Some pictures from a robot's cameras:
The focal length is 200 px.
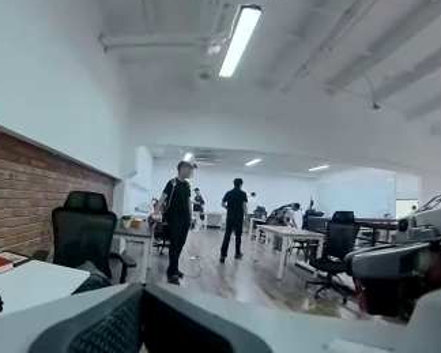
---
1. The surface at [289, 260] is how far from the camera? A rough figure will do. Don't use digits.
Four hundred sixty centimetres
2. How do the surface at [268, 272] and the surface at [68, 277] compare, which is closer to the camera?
The surface at [68, 277]
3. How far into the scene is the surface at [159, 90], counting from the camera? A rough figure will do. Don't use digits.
Three hundred forty-seven centimetres
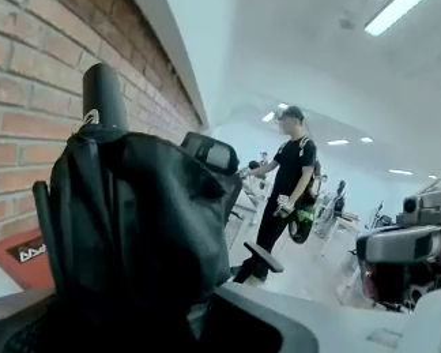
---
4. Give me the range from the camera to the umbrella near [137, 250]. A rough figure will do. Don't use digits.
Seven centimetres
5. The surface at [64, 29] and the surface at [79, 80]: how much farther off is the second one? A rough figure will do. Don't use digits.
Ten centimetres
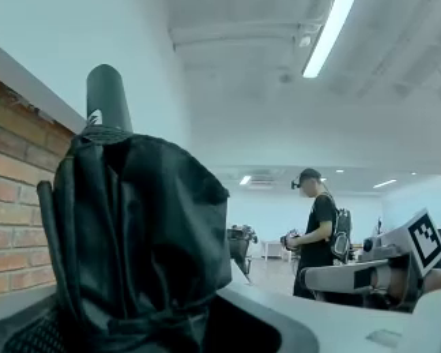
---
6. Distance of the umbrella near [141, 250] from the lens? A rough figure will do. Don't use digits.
Seven centimetres
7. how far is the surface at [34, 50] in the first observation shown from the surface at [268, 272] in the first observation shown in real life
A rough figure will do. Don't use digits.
Four hundred twenty-eight centimetres
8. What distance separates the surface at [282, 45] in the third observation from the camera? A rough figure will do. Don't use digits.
One hundred ninety-one centimetres
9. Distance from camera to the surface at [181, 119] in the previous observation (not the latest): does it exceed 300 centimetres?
No
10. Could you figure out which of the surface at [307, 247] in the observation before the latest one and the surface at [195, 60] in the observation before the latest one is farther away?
The surface at [307, 247] in the observation before the latest one
